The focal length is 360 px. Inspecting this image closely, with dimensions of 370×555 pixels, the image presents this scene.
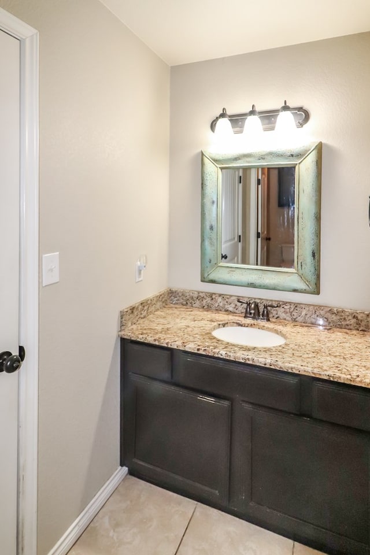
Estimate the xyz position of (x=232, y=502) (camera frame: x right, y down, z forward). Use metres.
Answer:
(0.22, 1.03, 1.64)

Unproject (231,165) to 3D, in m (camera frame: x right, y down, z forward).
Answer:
(0.27, -0.65, 2.06)

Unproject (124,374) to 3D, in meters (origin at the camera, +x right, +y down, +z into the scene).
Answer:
(-0.32, 0.51, 1.86)

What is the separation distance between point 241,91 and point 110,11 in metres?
0.79

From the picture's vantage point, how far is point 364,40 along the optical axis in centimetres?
176

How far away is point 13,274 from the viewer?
122 centimetres

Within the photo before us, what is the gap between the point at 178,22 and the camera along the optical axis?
66.7 inches

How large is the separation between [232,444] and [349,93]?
1.81 metres

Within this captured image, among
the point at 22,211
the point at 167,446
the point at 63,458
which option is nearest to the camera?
the point at 22,211

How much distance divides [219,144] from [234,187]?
264mm

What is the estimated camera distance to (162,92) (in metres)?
2.12

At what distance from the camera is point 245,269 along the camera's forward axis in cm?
212

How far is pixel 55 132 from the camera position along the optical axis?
1.34 meters

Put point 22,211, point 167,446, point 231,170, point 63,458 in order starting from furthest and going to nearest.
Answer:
point 231,170 > point 167,446 > point 63,458 > point 22,211

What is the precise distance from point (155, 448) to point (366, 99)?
2.04 meters

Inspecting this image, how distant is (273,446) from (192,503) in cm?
58

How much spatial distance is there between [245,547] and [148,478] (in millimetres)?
580

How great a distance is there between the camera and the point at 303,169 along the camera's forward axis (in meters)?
1.91

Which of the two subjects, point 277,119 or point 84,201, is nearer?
point 84,201

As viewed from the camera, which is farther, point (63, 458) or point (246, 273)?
point (246, 273)

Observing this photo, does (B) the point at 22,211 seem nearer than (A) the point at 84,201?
Yes

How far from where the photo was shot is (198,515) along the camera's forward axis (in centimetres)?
170

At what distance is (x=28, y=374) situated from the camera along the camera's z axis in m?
1.29
